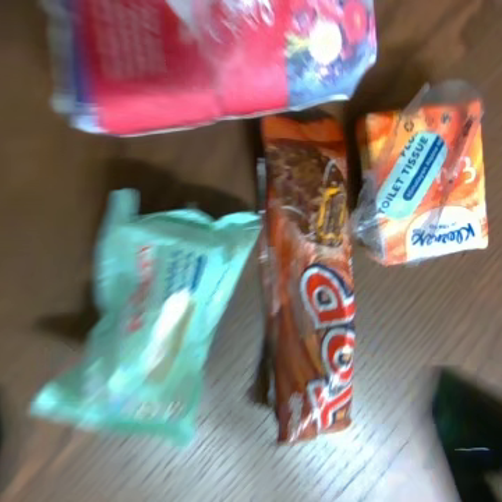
- For a two-finger grasp, how wide is the orange packet located at (421, 215)? A rough figure will do.
- 6 centimetres
- Estimate depth: the orange packet located at (421, 215). A rough figure will do.
- 21 centimetres
- I want to know how far the mint-green packet located at (170, 257) is from the camera. A rough figure will do.
- 20 centimetres
